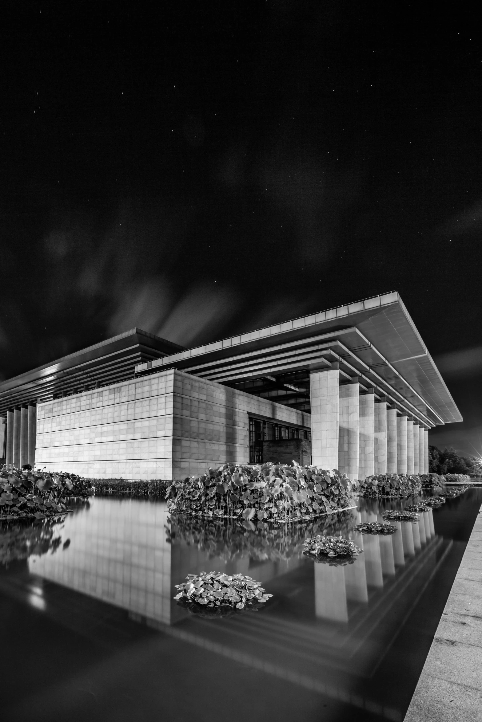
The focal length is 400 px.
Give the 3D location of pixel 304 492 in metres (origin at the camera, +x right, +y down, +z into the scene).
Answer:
(2.19, 4.50, 13.60)

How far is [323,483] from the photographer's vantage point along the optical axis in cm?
1518

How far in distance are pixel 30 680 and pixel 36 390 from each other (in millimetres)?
59254

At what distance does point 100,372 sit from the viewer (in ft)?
154

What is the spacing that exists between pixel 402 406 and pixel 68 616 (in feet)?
188

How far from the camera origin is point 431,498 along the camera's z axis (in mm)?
21875

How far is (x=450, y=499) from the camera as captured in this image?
2444 centimetres

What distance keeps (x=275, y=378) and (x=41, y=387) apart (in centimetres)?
3296

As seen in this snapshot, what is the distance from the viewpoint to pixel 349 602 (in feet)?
16.2

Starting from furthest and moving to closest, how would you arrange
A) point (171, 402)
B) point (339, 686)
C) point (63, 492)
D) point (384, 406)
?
point (384, 406), point (171, 402), point (63, 492), point (339, 686)

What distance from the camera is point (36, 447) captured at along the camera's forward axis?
46969 millimetres

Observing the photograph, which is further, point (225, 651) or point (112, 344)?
point (112, 344)

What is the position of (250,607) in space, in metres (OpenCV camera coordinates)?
(0.11, 2.97, 4.77)

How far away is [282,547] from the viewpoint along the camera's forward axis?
876 centimetres

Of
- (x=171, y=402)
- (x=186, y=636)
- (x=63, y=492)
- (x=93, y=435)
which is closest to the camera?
(x=186, y=636)

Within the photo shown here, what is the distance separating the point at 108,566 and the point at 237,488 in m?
7.35

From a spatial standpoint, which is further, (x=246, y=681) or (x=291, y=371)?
(x=291, y=371)

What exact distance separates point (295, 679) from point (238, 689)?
481mm

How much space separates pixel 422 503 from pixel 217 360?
20759 millimetres

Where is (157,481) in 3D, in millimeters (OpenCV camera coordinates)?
(-6275, 9045, 29672)

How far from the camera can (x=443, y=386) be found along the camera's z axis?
4672cm

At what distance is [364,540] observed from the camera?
956cm

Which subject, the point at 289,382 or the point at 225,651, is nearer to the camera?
the point at 225,651
